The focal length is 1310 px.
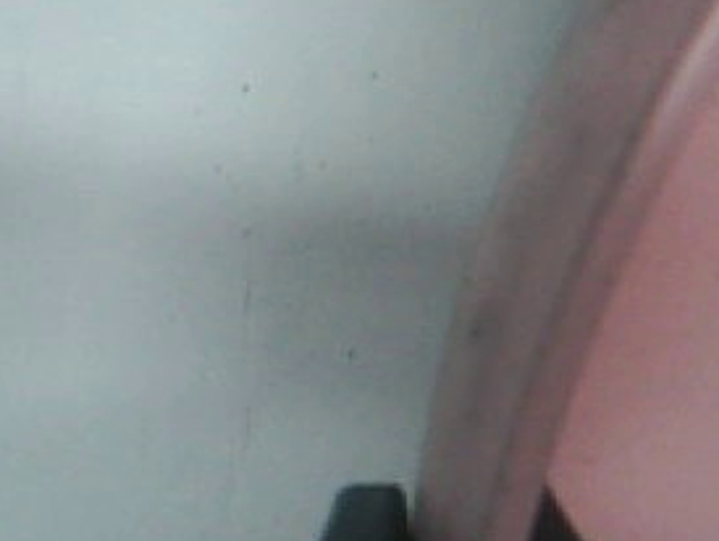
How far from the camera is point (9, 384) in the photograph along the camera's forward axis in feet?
0.589

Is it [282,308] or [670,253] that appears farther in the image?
[282,308]

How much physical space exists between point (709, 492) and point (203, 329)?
0.287ft

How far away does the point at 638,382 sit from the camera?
0.117 metres

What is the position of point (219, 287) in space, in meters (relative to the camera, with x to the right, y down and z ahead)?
(-0.020, 0.002, 0.191)

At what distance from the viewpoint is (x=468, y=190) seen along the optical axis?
0.206 metres

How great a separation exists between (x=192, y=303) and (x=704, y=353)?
3.50 inches

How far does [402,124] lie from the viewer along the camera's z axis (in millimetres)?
198

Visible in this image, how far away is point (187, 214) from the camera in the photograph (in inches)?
7.29

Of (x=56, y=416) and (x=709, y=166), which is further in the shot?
(x=56, y=416)

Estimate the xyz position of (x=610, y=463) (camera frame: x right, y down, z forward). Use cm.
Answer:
(2.3, 1.7, 11.8)

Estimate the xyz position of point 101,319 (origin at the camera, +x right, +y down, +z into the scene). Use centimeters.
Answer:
(-3.6, 0.7, 18.3)

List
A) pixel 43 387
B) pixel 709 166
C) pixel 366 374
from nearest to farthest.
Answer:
1. pixel 709 166
2. pixel 43 387
3. pixel 366 374

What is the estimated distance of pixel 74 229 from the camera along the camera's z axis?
0.178 m

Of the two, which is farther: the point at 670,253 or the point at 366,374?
the point at 366,374

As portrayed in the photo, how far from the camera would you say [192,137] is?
182 mm

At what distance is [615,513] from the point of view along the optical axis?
12.0 cm

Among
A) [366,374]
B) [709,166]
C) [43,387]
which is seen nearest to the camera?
[709,166]

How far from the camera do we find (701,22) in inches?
3.20

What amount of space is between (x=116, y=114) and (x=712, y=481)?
0.093m

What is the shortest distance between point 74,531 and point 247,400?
0.031 meters

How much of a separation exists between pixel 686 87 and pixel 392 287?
4.91 inches
